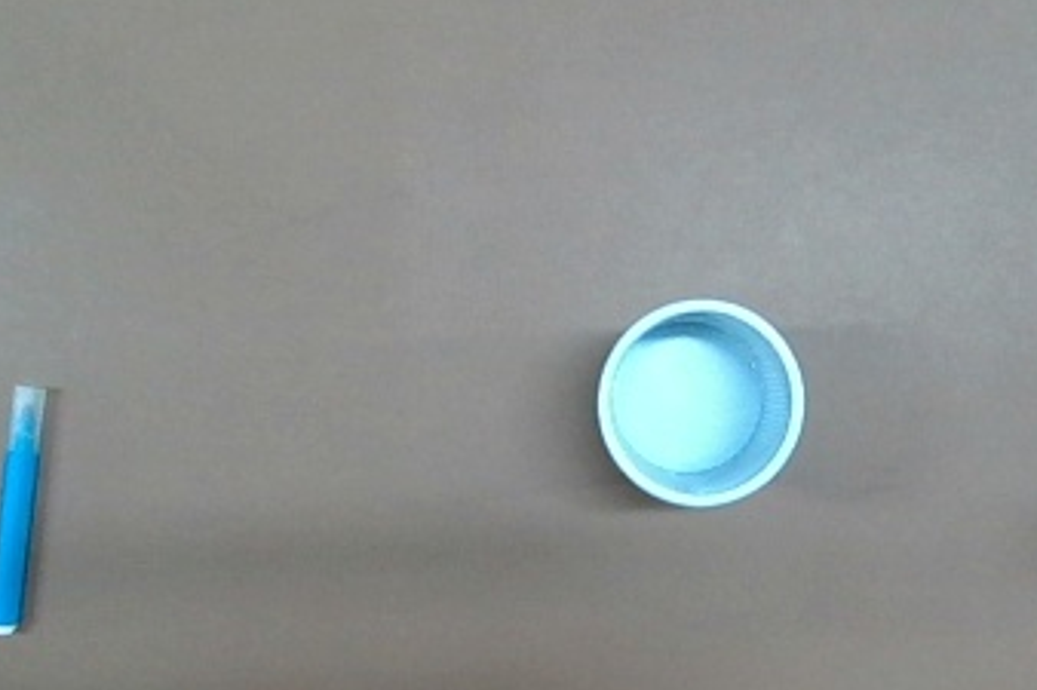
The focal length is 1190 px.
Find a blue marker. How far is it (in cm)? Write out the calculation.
Location: (29, 400)
Opposite edges: (2, 634), (31, 387)
Size in the image = sqrt((31 - 2)^2 + (634 - 387)^2) = 249 px
Real size: about 13.0 cm
Depth = focal length * real size / size in the image = 1190 * 13.0 / 249 = 62.1 cm
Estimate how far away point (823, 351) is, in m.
0.61
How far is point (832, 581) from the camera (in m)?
0.62
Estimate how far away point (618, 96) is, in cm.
59.1
